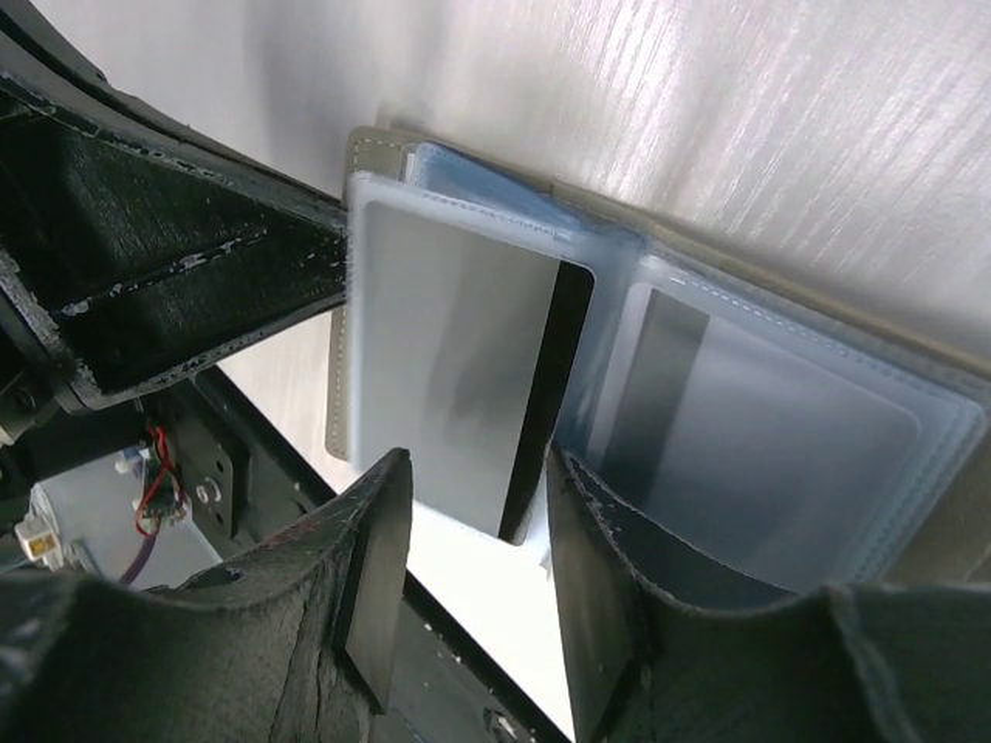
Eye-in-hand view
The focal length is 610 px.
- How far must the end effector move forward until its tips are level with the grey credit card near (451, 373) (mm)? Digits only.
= 17
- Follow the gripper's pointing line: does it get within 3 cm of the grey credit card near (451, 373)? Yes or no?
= yes
